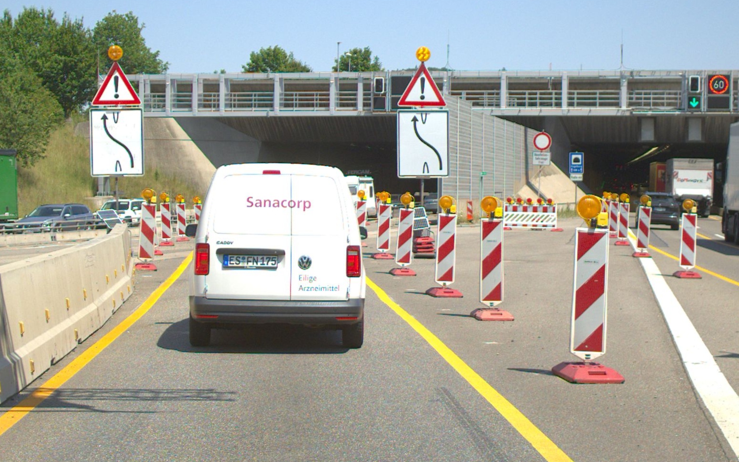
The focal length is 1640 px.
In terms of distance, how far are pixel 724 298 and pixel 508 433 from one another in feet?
52.6

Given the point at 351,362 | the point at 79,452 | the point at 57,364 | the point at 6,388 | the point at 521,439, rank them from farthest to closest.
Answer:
the point at 351,362 > the point at 57,364 > the point at 6,388 > the point at 521,439 > the point at 79,452

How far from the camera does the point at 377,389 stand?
12.9m

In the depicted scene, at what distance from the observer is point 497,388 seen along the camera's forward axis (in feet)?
43.0

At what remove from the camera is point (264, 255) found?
50.1ft

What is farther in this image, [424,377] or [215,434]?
[424,377]

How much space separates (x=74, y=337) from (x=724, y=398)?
5781 mm

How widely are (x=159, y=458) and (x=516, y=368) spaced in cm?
575

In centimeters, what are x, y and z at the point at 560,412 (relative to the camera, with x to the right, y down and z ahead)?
(136, 128, 1169)

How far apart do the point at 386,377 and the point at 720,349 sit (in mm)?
4971

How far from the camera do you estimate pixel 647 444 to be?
33.6 feet

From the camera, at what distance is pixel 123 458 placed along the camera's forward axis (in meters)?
9.41

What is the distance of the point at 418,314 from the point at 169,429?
10.5 metres

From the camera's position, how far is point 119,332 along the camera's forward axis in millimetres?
17525

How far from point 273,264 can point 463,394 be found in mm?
3135

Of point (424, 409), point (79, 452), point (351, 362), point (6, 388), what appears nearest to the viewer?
point (79, 452)

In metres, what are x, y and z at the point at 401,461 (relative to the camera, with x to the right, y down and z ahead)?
(0.18, 1.31, 9.38)

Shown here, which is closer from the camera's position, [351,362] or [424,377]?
[424,377]

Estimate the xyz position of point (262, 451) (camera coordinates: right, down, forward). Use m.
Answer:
(-0.64, 1.31, 9.80)

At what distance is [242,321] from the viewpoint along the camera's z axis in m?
15.3

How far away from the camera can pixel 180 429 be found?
10.6 metres

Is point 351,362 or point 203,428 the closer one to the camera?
point 203,428

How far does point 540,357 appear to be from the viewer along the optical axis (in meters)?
15.7
